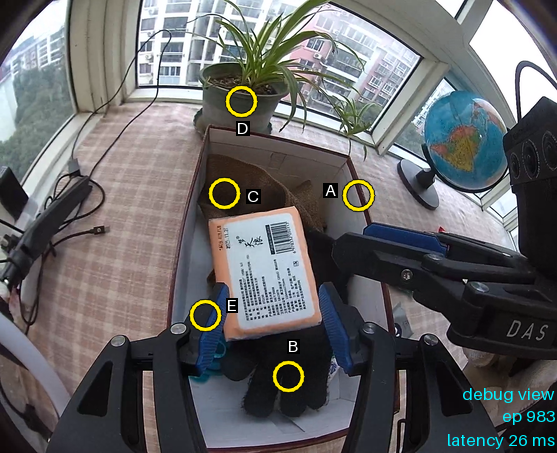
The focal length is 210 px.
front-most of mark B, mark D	mark B
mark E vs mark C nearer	mark E
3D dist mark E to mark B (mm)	132
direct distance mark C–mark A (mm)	158
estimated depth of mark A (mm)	235
